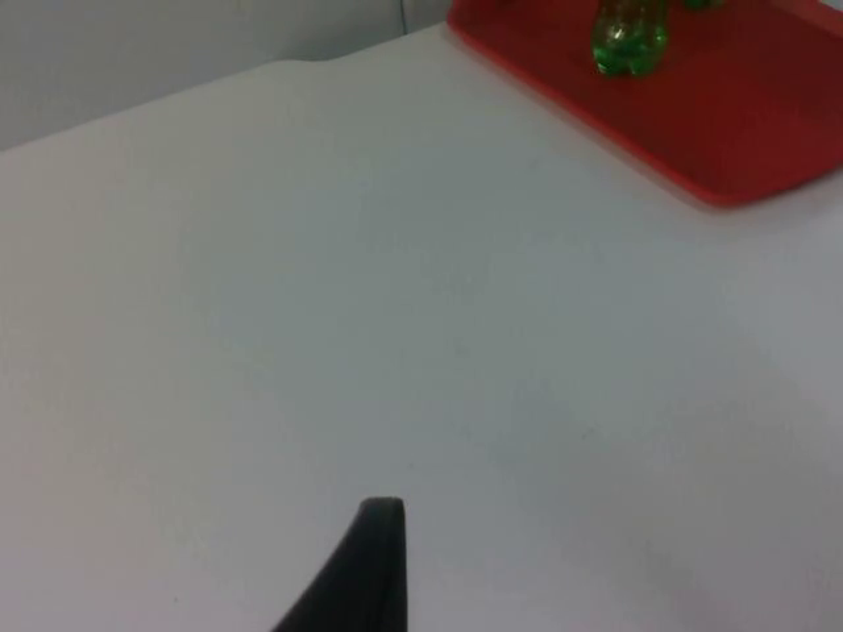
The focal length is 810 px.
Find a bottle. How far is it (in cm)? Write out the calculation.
Pixel: (630, 26)
Edge pixels: (592, 37), (667, 37)
Apparent size = 667 - 592 = 75 px
Physical size ≈ 6.0 cm
Distance from the camera = focal length * physical size / apparent size = 810 * 6.0 / 75 = 64.8 cm
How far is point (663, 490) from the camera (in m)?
0.430
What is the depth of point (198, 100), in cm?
71.0
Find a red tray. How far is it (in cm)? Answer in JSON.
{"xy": [735, 117], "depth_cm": 62.9}
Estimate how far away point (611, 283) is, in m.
0.531
